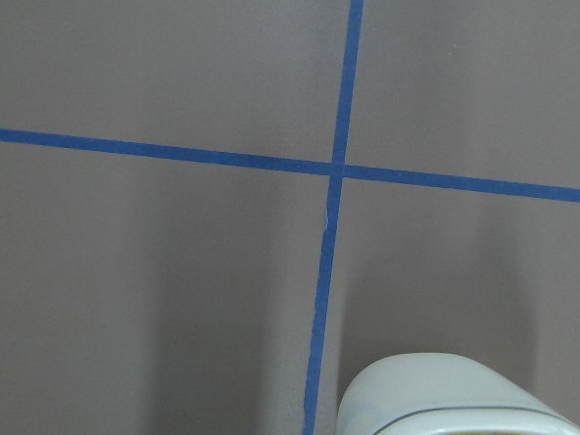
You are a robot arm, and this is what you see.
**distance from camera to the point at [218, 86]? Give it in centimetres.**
35.5

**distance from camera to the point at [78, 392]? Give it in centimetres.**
35.6

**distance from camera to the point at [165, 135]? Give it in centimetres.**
35.6

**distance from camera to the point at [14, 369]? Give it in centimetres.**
35.9

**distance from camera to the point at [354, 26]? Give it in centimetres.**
34.9

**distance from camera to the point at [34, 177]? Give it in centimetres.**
36.2

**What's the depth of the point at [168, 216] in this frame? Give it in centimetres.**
35.5

